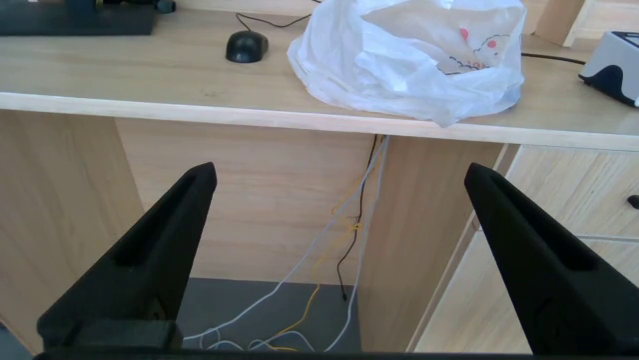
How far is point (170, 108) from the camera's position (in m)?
0.327

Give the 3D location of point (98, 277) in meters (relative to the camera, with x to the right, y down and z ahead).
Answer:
(-0.050, 0.020, 0.075)

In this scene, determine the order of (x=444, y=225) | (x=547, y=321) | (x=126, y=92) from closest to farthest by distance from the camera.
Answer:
(x=547, y=321), (x=126, y=92), (x=444, y=225)

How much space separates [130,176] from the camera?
0.939 metres

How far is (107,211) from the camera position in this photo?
2.831 ft

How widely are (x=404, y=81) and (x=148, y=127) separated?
78.8cm

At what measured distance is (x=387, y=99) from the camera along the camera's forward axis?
0.954 feet

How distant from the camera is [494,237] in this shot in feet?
0.361

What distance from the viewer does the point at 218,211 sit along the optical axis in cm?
103.8

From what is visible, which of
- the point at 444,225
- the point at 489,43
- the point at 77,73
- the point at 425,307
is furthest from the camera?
the point at 425,307

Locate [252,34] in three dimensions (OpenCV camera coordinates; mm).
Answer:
(-88, -218, 456)

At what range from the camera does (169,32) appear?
554 millimetres

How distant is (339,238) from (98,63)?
810mm

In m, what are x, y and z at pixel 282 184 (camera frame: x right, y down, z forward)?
(-0.096, -0.016, 0.954)

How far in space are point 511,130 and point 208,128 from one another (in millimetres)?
720

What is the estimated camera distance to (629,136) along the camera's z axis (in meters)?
0.332

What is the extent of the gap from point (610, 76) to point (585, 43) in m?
0.307

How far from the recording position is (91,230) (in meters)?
0.814

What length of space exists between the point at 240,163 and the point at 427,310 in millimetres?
604

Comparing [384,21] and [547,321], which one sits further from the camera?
[384,21]

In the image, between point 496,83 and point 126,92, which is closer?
point 496,83

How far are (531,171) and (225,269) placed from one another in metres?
1.083

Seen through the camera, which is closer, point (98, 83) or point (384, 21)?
point (98, 83)
